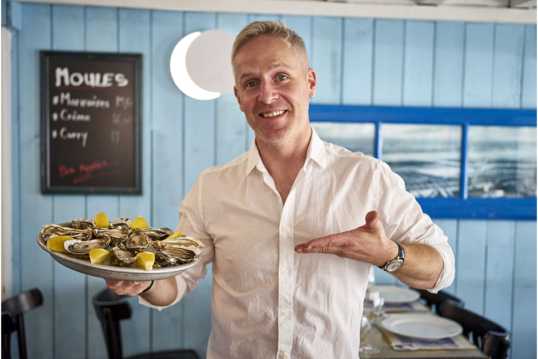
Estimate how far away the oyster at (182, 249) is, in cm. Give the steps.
Endpoints: (157, 250), (202, 243)
Actual span ≈ 10.1 cm
Span in the image = √((202 - 157)² + (250 - 243)²) = 46 px
Focal length ≈ 400 px
Distance from the camera = focal length · actual span / span in the image = 400 · 10.1 / 46 = 87.8 cm
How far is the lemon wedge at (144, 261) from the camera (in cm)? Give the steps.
Endpoints: (146, 251), (146, 270)
Actual span ≈ 3.7 cm
Span in the image = 270 - 251 = 19 px
Distance from the camera = focal length · actual span / span in the image = 400 · 3.7 / 19 = 77.9 cm
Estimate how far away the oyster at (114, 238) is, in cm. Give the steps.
Endpoints: (93, 230), (131, 232)
Actual span ≈ 8.4 cm
Span in the image = √((131 - 93)² + (232 - 230)²) = 38 px
Distance from the camera = focal length · actual span / span in the image = 400 · 8.4 / 38 = 88.4 cm
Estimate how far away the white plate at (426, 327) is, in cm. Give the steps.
Endpoints: (380, 321), (462, 330)
Actual span ≈ 38.4 cm
Span in the image = √((462 - 380)² + (330 - 321)²) = 82 px
Distance from the camera = focal length · actual span / span in the image = 400 · 38.4 / 82 = 187.3 cm
